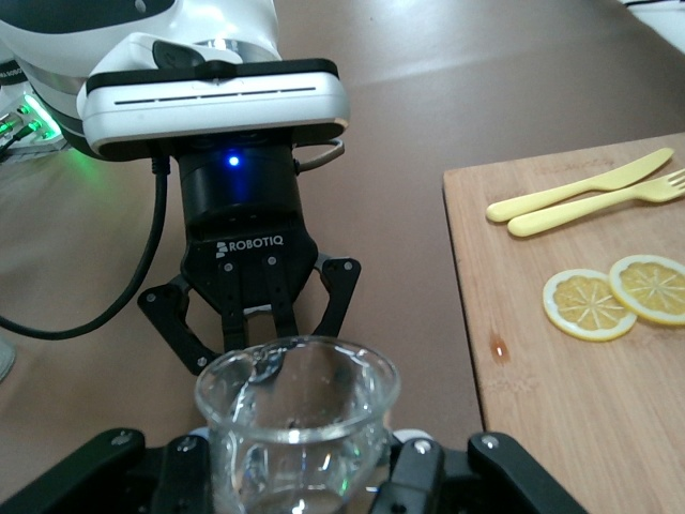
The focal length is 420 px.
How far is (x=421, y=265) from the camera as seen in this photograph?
37.2 centimetres

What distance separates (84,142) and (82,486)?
23.5 centimetres

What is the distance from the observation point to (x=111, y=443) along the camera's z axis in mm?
101

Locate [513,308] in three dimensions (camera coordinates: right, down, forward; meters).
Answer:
(0.121, 0.036, 0.298)

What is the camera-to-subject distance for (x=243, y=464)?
0.351 feet

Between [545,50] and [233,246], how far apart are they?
0.59 m

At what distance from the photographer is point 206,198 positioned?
201 millimetres

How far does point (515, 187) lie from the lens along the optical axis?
0.38 meters

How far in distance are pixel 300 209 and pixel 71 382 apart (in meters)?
0.31

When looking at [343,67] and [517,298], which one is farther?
[343,67]

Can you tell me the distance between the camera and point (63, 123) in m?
0.26

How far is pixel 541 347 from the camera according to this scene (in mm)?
273

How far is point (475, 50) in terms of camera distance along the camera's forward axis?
0.65 metres

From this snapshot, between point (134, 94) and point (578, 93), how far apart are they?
51.2cm

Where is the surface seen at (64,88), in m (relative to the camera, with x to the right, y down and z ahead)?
(-0.162, -0.099, 0.238)

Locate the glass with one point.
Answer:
(297, 423)

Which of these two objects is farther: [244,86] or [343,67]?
[343,67]

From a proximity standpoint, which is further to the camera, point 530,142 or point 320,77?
point 530,142
